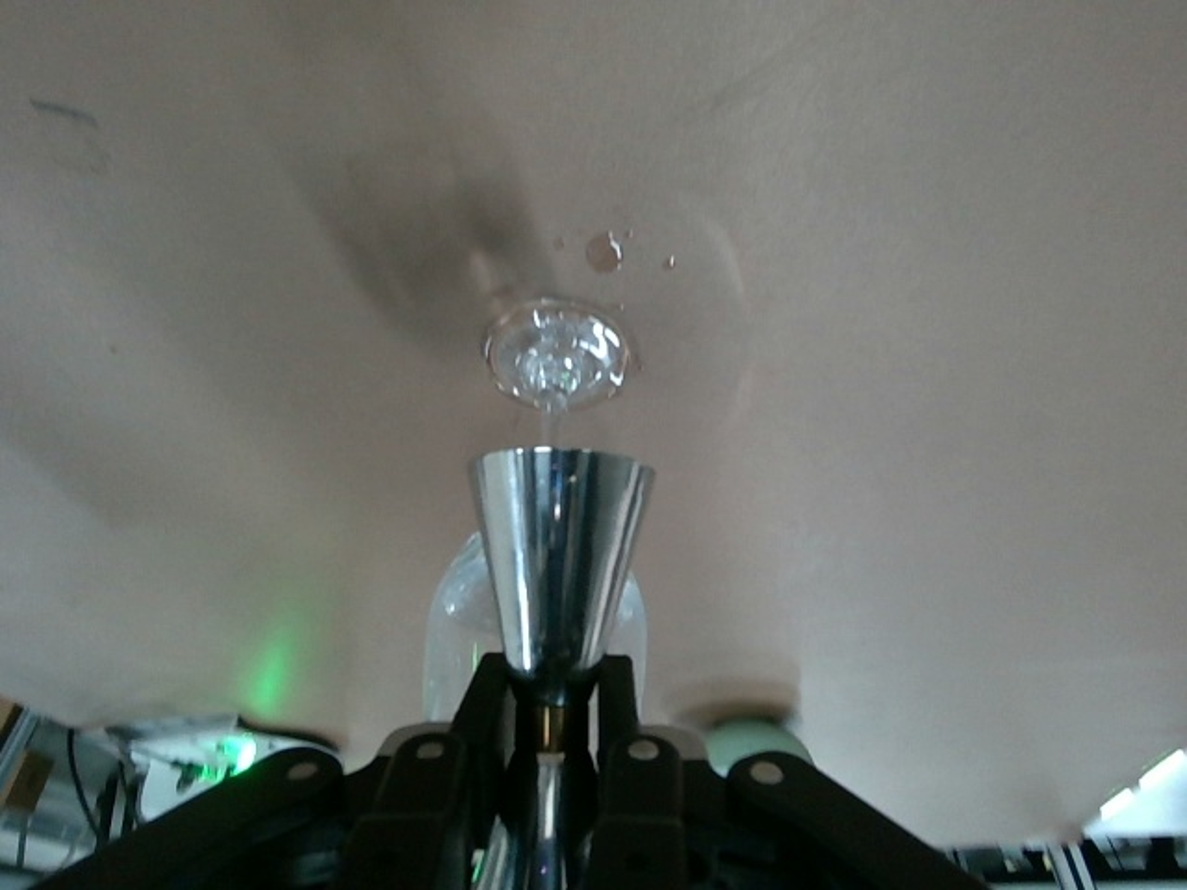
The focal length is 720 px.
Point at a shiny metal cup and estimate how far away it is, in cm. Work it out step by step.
Pixel: (559, 510)
Opposite edges: (511, 666), (568, 451)
Size in pixels = sqrt((568 - 511)**2 + (666 - 451)**2) = 222 px
Physical size ~ 4.4 cm
Depth = focal length * physical size / size in pixels = 720 * 4.4 / 222 = 14.3 cm
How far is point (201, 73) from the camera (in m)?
0.242
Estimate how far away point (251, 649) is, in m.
0.599
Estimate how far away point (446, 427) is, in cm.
38.2
